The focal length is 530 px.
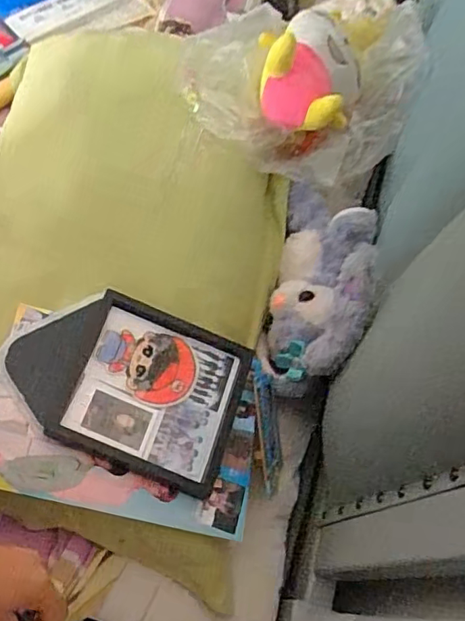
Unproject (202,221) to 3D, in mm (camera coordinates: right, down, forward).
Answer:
(-42, -96, 656)

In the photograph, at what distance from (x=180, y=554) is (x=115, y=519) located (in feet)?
0.26

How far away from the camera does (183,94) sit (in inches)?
26.18

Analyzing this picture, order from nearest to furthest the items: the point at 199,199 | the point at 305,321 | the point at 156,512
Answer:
the point at 156,512
the point at 305,321
the point at 199,199

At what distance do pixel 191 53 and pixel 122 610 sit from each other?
25.17 inches

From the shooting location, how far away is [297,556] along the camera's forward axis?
22.47 inches

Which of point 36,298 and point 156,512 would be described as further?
point 36,298

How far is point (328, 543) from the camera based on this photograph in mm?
555

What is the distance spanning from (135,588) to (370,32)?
2.764ft

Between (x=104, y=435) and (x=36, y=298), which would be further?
(x=36, y=298)

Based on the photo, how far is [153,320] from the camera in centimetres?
54.7

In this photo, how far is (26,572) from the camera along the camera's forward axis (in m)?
0.32

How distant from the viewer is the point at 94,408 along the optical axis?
479 mm

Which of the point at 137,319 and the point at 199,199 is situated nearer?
the point at 137,319

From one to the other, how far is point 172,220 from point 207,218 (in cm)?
4.5

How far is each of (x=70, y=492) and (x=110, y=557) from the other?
113 mm

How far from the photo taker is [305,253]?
667mm

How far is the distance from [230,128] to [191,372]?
0.922 ft

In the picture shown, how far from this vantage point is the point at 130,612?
19.72 inches

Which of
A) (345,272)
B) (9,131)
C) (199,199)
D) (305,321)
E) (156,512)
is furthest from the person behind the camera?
(9,131)

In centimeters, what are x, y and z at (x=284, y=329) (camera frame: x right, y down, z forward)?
(5.0, 2.7, 59.9)

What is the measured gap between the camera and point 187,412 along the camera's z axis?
518 millimetres

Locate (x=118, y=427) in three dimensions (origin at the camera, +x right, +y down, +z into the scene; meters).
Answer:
(-0.108, 0.112, 0.482)
